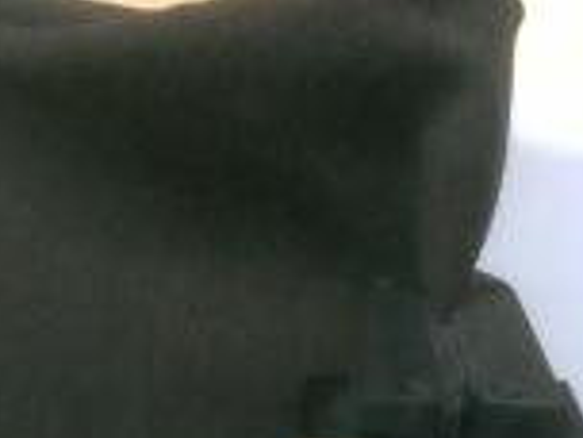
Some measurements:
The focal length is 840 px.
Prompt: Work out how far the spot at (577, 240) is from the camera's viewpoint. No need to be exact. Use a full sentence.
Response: In this image, the depth of the spot at (577, 240) is roughly 29 cm.

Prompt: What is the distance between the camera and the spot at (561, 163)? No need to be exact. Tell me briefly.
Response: The scene depth at the spot at (561, 163) is 31 cm.

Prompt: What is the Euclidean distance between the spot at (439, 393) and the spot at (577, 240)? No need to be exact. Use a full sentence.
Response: The 3D distance between the spot at (439, 393) and the spot at (577, 240) comes to 23 cm.

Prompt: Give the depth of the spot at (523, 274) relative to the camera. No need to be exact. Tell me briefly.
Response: The spot at (523, 274) sits 29 cm from the camera.

